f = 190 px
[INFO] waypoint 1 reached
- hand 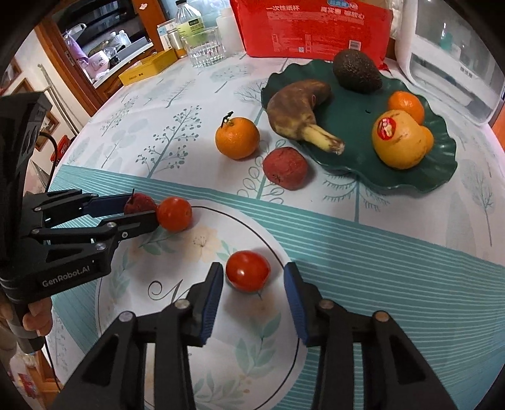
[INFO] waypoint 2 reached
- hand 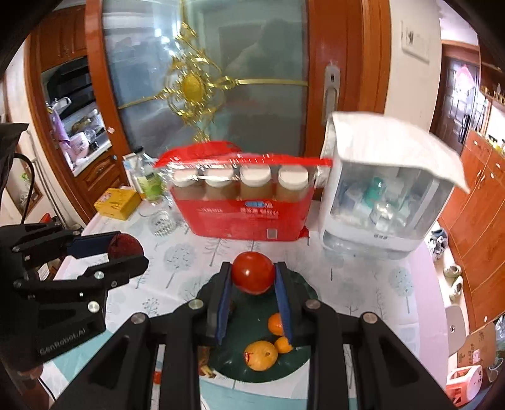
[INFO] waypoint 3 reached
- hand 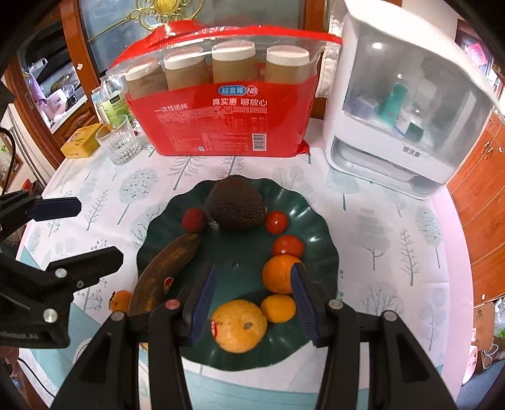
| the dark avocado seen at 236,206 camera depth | 213 mm |
